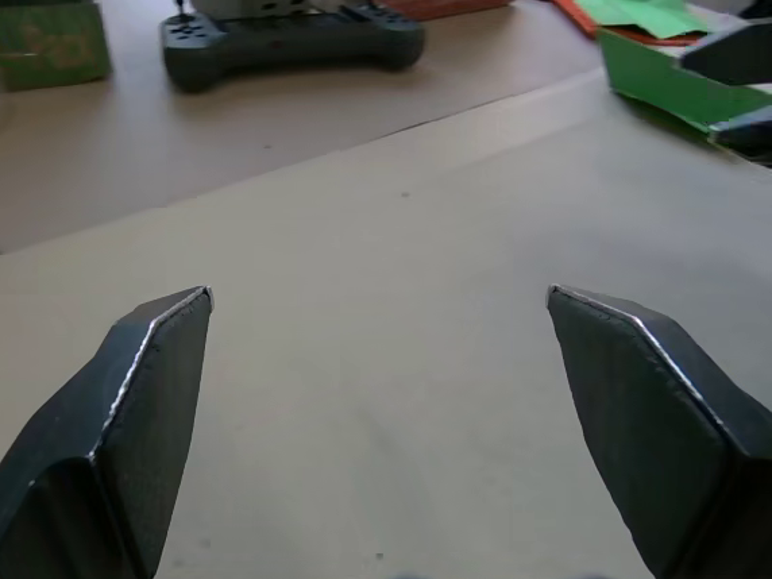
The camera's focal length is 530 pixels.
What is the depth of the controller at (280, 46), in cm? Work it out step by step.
Actual size ≈ 19.8 cm
Edge pixels: (163, 40), (420, 55)
Size in pixels = √((420 - 163)² + (55 - 40)²) = 257 px
Depth = focal length × actual size / size in pixels = 530 × 19.8 / 257 = 40.8 cm
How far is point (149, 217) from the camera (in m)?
0.270
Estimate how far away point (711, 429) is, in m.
0.061
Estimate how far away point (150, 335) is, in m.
0.075
